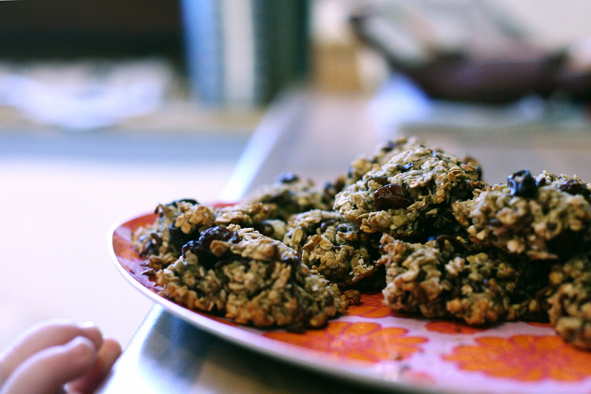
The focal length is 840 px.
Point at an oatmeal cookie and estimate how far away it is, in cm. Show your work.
Location: (249, 281)
Edges: (159, 270), (347, 304)
Apparent span = √((347 - 159)² + (304 - 270)²) = 191 px
True span ≈ 6.2 cm
Distance = focal length × true span / apparent span = 840 × 6.2 / 191 = 27.3 cm
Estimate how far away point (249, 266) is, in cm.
27.5
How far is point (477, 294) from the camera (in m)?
0.271
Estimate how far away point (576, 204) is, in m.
0.256
